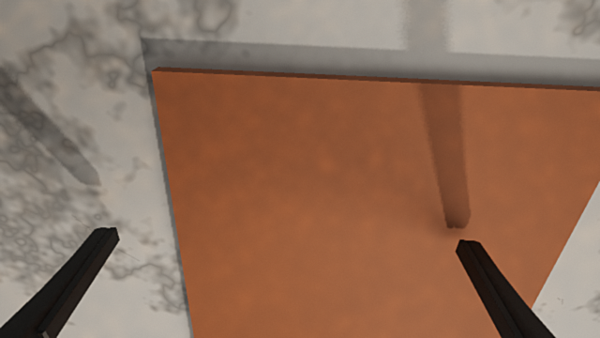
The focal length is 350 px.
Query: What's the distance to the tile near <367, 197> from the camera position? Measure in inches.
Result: 3.4 inches
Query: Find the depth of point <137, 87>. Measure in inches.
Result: 3.1 inches
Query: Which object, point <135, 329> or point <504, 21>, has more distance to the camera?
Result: point <135, 329>
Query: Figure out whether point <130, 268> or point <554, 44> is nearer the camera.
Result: point <554, 44>
